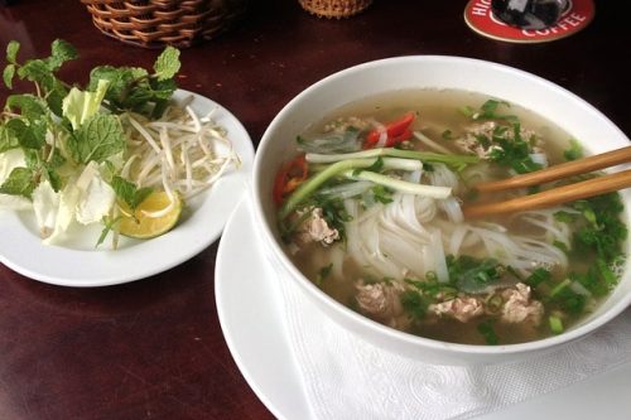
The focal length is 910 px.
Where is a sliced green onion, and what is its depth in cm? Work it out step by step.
Location: (394, 155)
Edge pixels: (306, 155), (478, 158)
Span in pixels = √((478 − 306)² + (158 − 155)²) = 172 px
Physical span ≈ 8.9 cm
Distance from the camera = focal length × physical span ÷ span in pixels = 910 × 8.9 ÷ 172 = 47.1 cm
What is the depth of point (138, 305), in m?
0.470
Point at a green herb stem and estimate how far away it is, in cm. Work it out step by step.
Location: (400, 184)
Edge pixels: (343, 173), (449, 194)
Span in pixels = √((449 − 343)² + (194 − 173)²) = 108 px
Physical span ≈ 5.3 cm
Distance from the camera = focal length × physical span ÷ span in pixels = 910 × 5.3 ÷ 108 = 44.7 cm
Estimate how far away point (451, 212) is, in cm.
45.4
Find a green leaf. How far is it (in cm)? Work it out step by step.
Location: (97, 139)
Edge pixels: (71, 153), (120, 126)
Span in pixels = √((120 − 71)² + (153 − 126)²) = 56 px
Physical span ≈ 3.1 cm
Distance from the camera = focal length × physical span ÷ span in pixels = 910 × 3.1 ÷ 56 = 50.4 cm
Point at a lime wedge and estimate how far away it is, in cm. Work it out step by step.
Location: (152, 217)
Edge pixels: (120, 232), (181, 201)
Span in pixels = √((181 − 120)² + (232 − 201)²) = 68 px
Physical span ≈ 3.8 cm
Distance from the camera = focal length × physical span ÷ span in pixels = 910 × 3.8 ÷ 68 = 50.9 cm
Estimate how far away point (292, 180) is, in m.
0.458
